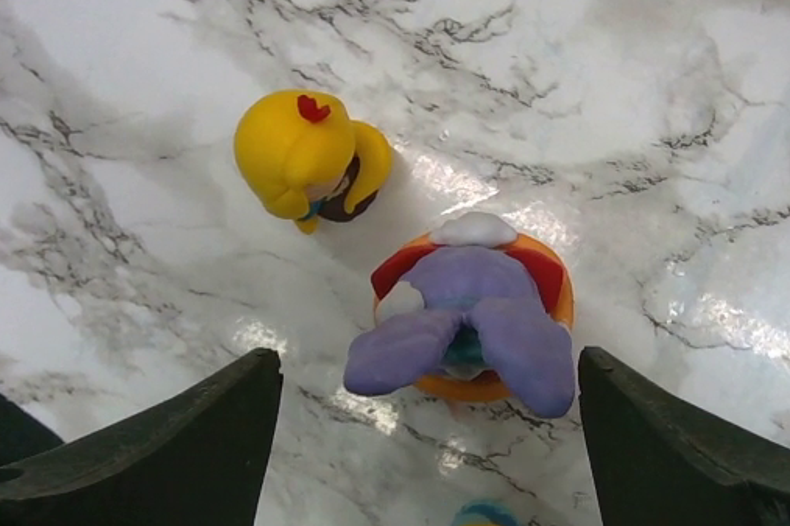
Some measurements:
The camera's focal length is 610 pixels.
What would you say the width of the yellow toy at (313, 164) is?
Around 35 mm
